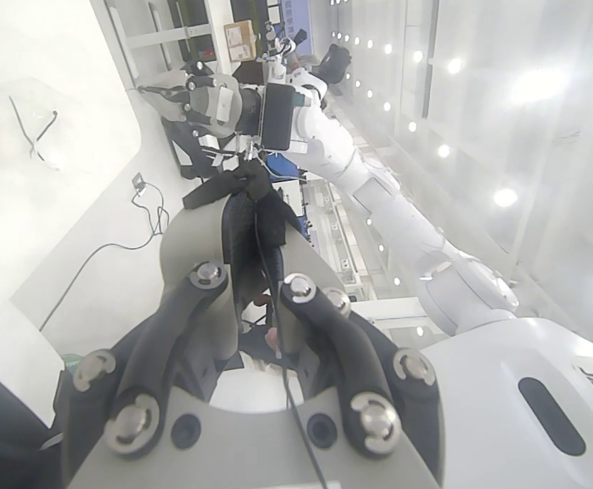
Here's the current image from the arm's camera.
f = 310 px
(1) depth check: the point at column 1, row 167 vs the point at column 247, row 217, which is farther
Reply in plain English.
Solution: My answer is the point at column 1, row 167.
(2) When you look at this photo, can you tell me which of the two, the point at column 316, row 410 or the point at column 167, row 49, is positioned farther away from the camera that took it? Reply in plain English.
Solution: The point at column 167, row 49 sits farther back.
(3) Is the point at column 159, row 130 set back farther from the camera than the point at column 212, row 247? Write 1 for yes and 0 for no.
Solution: 1
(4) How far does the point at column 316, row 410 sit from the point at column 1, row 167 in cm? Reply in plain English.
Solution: About 40.4 cm, straight-line.
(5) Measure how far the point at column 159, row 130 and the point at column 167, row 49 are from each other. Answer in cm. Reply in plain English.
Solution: 80.0 cm or so.
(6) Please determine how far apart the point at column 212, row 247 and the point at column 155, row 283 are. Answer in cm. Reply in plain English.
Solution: 204.8 cm or so.
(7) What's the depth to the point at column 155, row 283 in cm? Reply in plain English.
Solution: 194.7 cm, roughly.
